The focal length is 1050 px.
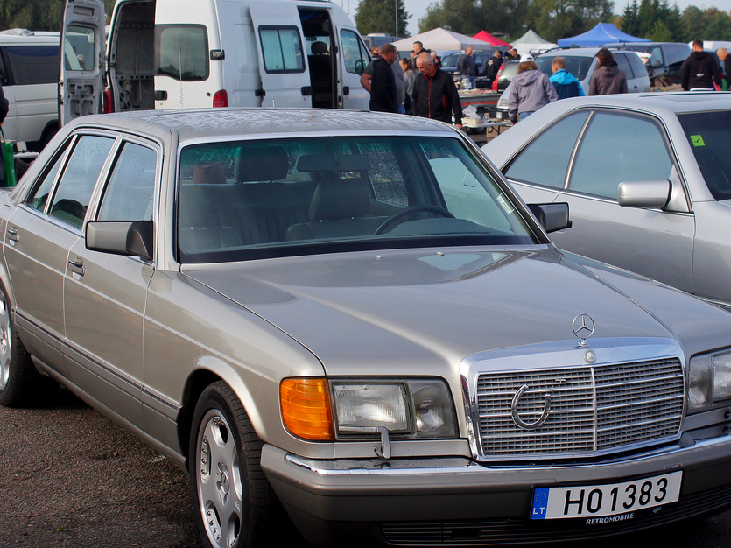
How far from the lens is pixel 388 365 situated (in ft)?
9.65

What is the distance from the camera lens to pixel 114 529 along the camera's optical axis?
385 centimetres

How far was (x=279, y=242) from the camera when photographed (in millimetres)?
3958

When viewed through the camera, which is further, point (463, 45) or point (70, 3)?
point (463, 45)

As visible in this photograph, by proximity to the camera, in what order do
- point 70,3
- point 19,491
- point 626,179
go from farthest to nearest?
point 70,3, point 626,179, point 19,491

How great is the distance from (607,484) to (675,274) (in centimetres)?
250

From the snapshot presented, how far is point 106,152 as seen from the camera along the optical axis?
466cm

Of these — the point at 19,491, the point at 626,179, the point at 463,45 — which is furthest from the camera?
the point at 463,45

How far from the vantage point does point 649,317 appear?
3.32 metres

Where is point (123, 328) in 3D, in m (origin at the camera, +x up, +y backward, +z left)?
(-0.21, -3.97, 0.91)

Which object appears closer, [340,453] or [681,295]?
[340,453]

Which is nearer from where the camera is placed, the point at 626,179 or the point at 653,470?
the point at 653,470

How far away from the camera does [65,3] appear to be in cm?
1320

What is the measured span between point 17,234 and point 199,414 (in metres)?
2.22

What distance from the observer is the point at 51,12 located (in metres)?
68.8

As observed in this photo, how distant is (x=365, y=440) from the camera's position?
9.68 ft

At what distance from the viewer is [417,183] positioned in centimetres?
449

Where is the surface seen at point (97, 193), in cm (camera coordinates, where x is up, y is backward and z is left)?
(35, -455, 115)

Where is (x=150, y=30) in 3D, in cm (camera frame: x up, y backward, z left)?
(320, -1394, 282)

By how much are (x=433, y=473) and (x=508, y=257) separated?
1.32 meters

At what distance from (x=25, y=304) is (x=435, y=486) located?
2.90m

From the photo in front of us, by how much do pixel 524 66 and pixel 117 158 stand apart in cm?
1114

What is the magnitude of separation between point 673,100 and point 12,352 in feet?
12.5
